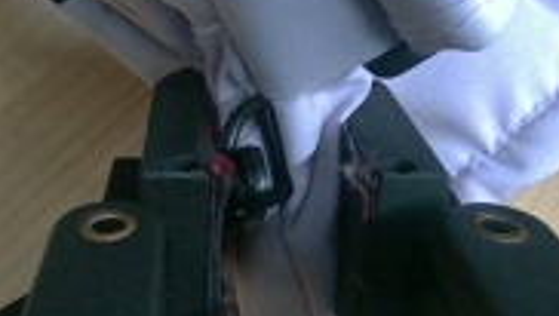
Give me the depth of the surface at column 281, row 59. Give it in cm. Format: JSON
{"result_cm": 8.1}

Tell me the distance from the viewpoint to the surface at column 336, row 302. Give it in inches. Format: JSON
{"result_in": 3.6}

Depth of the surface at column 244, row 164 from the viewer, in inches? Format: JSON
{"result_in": 3.5}

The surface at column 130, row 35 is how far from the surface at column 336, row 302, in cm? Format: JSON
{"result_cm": 4.8}

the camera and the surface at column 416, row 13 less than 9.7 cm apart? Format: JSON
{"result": true}

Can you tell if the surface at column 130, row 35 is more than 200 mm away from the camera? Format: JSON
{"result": false}

